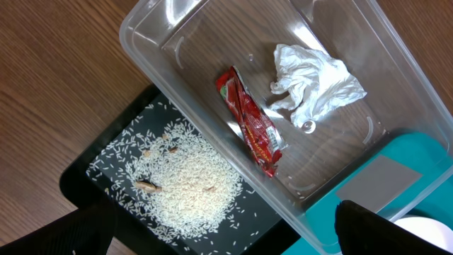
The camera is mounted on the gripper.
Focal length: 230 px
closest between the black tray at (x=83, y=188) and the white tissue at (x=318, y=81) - The white tissue
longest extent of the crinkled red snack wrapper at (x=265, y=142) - 5.3 in
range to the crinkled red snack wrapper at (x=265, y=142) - 11.5 in
